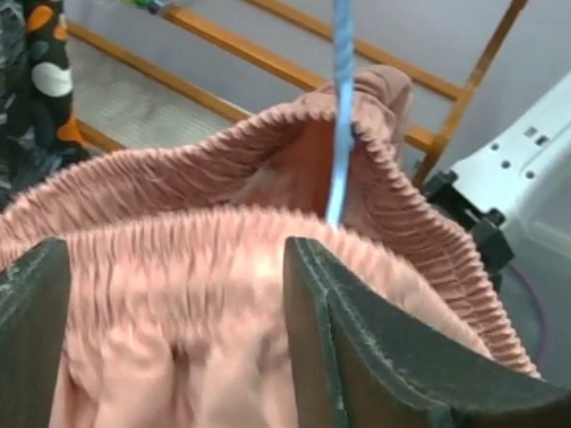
Q: Say whether point 321,354 sits closer to the lens than point 511,76 does. Answer in JSON.
A: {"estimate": true}
Q: Estimate how far from the lens point 121,138 is. I need it in m. Answer in JSON.
A: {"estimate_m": 0.69}
Q: Identify the one closer to the camera: point 269,319 or point 0,324. Answer in JSON.
A: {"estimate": "point 0,324"}
